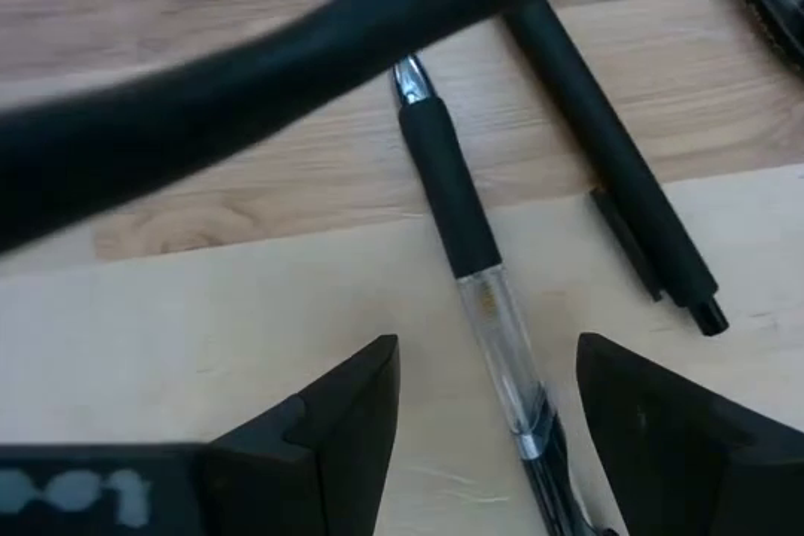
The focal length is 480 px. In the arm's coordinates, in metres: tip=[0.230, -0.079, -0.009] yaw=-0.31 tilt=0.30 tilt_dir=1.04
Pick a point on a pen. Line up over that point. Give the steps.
Pen: pixel (495, 317)
Spot straight below the gripper: (489, 349)
Gap right in the picture ≈ 0.002 m
Gap up in the picture ≈ 0.008 m
Picture right, in the arm's axes = (cos(yaw), sin(yaw)) = (cos(-0.31), sin(-0.31)) = (0.952, -0.305)
Picture up, in the arm's axes = (-sin(yaw), cos(yaw)) = (0.305, 0.952)
Move = gap right * picture right + gap up * picture up = 0.002 * (0.952, -0.305) + 0.008 * (0.305, 0.952) = (0.004, 0.007) m
Goal = tip + move = (0.230, -0.079) + (0.004, 0.007) = (0.234, -0.072) m
Distance to move = sqrt(0.004^2 + 0.007^2) = 0.008 m
Lined up to begin with (within 0.02 m)? 0.008 < 0.02, so yes
